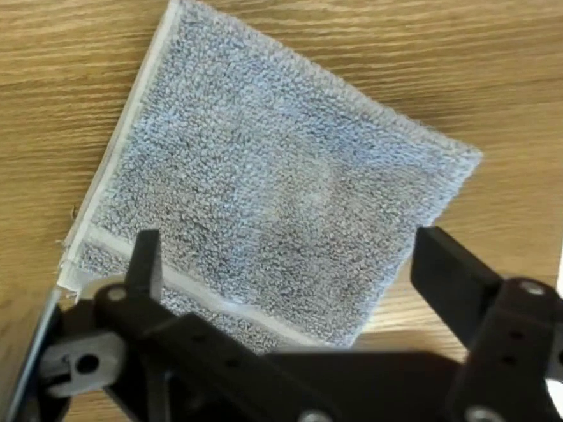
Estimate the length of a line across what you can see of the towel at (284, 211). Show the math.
True span ~ 16.1 cm
Edges: (112, 136), (402, 263)
Span in the image = sqrt((402 - 112)**2 + (263 - 136)**2) = 317 px
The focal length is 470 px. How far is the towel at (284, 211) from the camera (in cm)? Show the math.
Depth = focal length * true span / span in the image = 470 * 16.1 / 317 = 23.9 cm
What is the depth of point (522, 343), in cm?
8.9
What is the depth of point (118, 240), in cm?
24.5
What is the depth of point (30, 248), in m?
0.258
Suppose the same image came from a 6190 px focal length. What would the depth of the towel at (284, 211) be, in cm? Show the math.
Depth = focal length * true span / span in the image = 6190 * 16.1 / 317 = 314.4 cm
